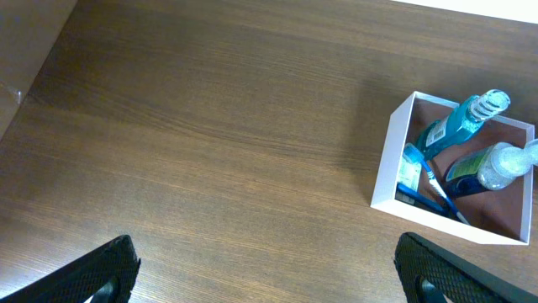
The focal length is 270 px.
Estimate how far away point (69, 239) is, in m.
0.47
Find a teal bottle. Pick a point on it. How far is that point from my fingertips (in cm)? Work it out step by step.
Where the fingertips would meet: at (268, 249), depth ≈ 9.5 cm
Teal bottle: at (450, 130), depth ≈ 40.8 cm
Forward = object depth − fingertip depth = 40.8 − 9.5 = 31.3 cm
Right of the fingertips ≈ 27.2 cm
Down from the fingertips ≈ -6.6 cm
Distance = √(forward² + right² + down²) = √(31.3² + 27.2² + (-6.6)²) = 42.0 cm
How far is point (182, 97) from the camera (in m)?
0.55
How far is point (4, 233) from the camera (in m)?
0.47
